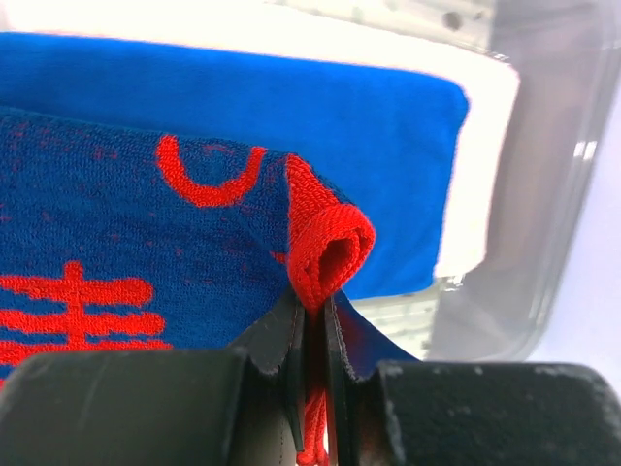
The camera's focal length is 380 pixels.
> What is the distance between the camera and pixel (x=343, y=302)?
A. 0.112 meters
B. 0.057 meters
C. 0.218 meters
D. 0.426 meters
A.
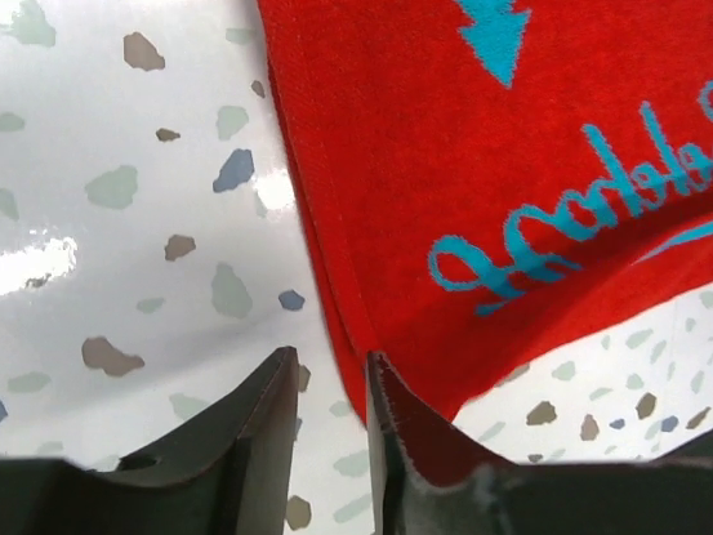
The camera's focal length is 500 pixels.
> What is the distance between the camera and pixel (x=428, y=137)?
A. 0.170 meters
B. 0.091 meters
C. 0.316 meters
A.
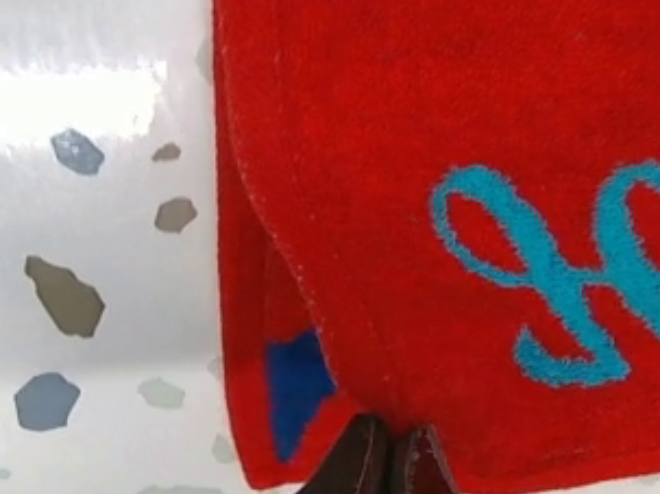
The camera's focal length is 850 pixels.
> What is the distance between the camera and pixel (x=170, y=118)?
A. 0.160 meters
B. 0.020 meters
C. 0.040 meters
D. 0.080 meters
A.
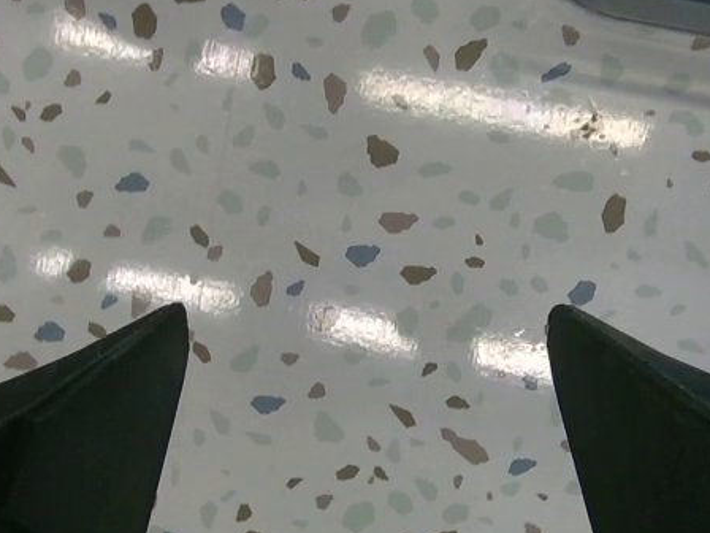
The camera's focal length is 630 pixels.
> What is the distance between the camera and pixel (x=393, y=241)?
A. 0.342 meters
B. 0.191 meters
A.
